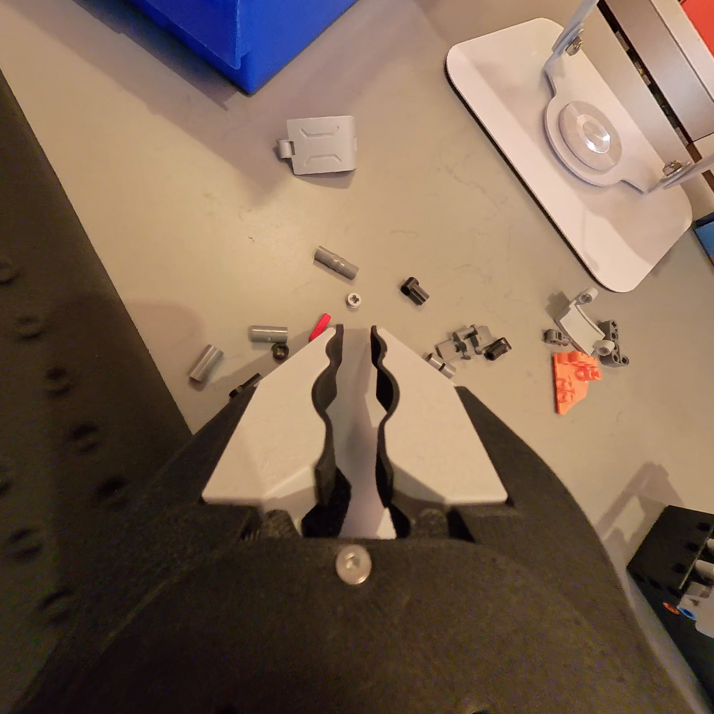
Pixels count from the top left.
depth to point column 700, row 312 - 25.1 centimeters
point column 68, row 231 distance from lens - 12.2 centimeters
sensor-to-point column 547, row 299 distance - 20.4 centimeters
closer one (point column 690, row 433, point column 494, row 504) - point column 494, row 504
dist point column 115, row 178 to point column 494, row 504 - 19.8 centimeters
point column 68, row 231 distance from point column 547, row 299 - 26.0 centimeters
depth at point column 690, row 260 - 26.2 centimeters
